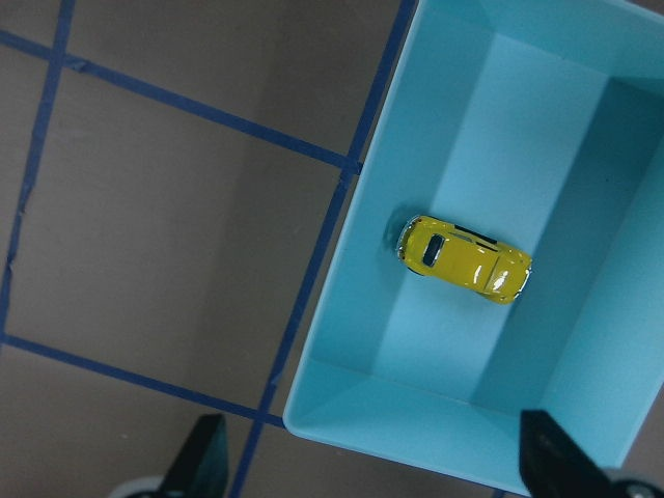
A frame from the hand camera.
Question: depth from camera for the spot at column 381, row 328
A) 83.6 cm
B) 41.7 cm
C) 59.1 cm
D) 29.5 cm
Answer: B) 41.7 cm

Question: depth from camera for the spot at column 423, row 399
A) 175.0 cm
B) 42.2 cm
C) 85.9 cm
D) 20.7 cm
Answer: B) 42.2 cm

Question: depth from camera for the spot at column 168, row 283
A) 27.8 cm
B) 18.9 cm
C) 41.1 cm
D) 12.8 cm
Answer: C) 41.1 cm

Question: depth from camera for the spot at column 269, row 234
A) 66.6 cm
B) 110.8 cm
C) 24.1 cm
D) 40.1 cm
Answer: D) 40.1 cm

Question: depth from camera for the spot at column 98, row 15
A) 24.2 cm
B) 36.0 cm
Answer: B) 36.0 cm

